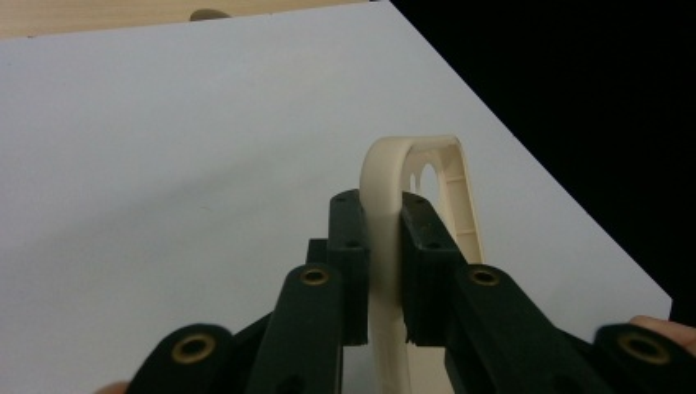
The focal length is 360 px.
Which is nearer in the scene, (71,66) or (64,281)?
(64,281)

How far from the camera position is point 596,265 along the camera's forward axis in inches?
14.71

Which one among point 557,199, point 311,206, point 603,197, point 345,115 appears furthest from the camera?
point 603,197

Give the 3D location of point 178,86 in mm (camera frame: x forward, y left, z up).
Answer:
(274, 131, 86)

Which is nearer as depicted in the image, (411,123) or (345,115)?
(345,115)

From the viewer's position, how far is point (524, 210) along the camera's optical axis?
37.2 centimetres

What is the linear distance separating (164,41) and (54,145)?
12.5 cm

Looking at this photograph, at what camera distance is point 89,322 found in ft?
0.59

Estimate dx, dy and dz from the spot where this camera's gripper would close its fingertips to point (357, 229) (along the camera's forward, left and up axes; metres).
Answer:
(-0.027, 0.007, 0.000)

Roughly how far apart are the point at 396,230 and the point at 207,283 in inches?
6.17

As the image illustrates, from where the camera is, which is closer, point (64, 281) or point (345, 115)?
point (64, 281)

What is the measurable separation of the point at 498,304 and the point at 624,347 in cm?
1.9

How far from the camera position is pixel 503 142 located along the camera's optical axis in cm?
41.9

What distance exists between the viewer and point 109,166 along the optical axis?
221 millimetres

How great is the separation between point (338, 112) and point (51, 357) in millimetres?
262

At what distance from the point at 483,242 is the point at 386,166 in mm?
257

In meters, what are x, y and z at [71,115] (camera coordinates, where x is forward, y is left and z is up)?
(0.228, 0.178, 0.053)

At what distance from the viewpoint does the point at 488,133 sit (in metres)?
0.41

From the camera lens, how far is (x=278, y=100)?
309mm

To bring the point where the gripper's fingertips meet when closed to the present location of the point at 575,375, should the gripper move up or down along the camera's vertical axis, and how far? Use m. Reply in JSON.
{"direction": "down", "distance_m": 0.017}

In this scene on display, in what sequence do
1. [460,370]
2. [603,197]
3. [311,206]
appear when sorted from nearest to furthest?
[460,370] → [311,206] → [603,197]

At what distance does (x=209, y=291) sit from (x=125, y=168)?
9.6cm

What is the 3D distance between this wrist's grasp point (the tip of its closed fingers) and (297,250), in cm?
14.4

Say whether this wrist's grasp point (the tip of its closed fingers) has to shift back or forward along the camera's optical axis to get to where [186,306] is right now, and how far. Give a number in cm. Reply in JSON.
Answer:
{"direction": "forward", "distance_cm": 8.8}

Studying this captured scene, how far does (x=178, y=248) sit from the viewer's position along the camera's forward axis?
0.21 meters

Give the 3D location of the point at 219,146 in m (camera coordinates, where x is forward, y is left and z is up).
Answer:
(0.262, 0.095, 0.037)

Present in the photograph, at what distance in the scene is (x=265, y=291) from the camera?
224mm
